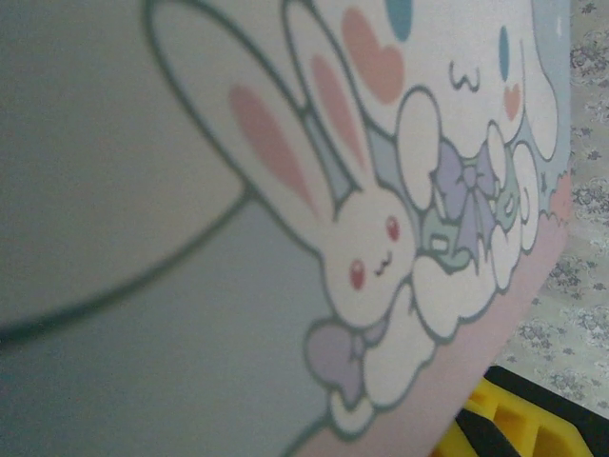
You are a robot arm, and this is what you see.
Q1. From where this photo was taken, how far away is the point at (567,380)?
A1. 21.6 inches

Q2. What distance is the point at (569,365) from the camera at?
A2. 21.4 inches

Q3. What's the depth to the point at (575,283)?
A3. 20.6 inches

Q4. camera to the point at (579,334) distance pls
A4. 20.8 inches

